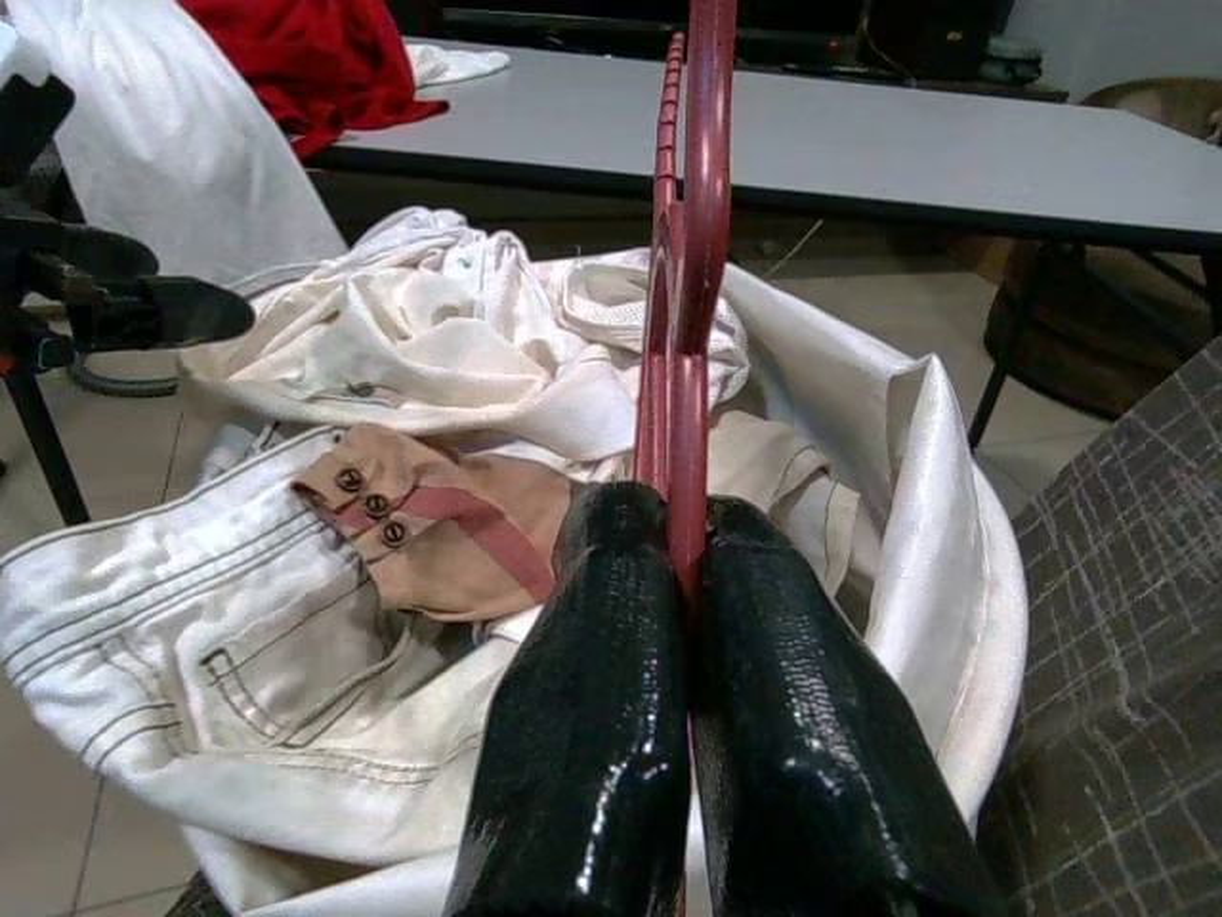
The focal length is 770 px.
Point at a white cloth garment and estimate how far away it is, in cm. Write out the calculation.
Position in the image: (176, 157)
Edge pixels: (71, 184), (246, 86)
Size in pixels = sqrt((246 - 71)^2 + (184 - 86)^2) = 201 px
True size ≈ 18.4 cm
Distance = focal length * true size / size in pixels = 770 * 18.4 / 201 = 70.5 cm
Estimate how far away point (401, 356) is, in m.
0.36
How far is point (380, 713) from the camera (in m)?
0.27
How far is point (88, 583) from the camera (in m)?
0.23
